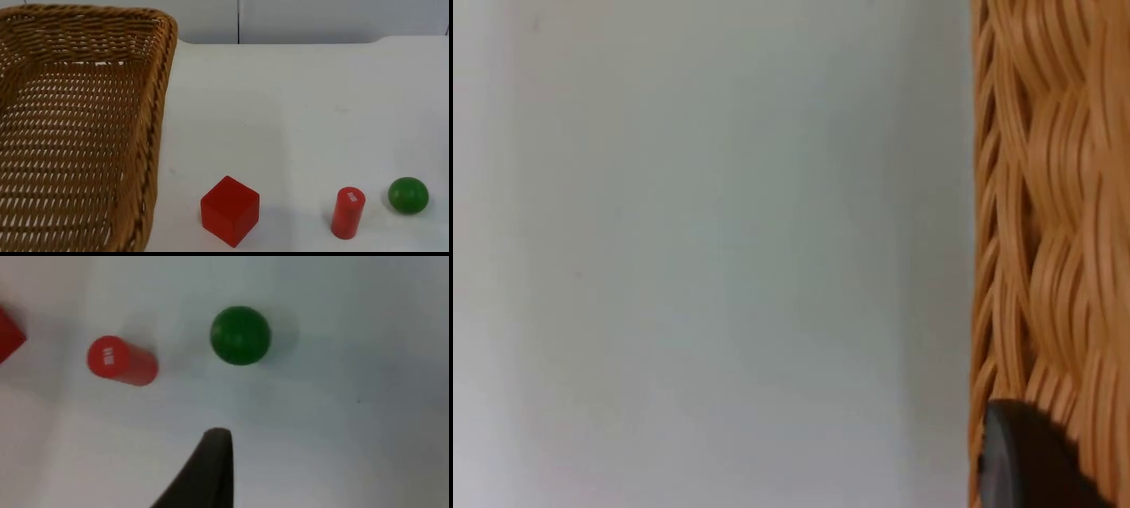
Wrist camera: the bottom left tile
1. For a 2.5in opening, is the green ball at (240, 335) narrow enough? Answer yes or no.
Yes.
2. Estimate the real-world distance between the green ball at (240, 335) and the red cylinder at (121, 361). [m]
About 0.081m.
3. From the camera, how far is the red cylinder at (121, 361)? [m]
About 0.320m.
